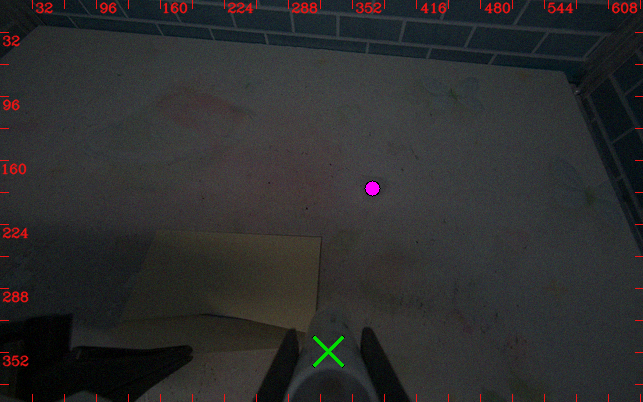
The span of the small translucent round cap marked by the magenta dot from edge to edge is 0.037 m.
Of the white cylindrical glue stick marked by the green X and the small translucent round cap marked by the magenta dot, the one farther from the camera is the small translucent round cap.
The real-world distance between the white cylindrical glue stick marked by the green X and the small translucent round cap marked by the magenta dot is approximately 0.274 m.
